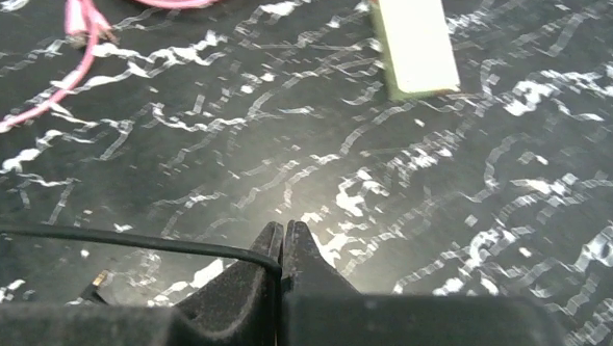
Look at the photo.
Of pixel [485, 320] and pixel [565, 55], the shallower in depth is pixel [485, 320].
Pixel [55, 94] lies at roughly 39.1 cm from the camera.
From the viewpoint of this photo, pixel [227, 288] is 9.0 cm away.
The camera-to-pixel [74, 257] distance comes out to 37.3 cm.
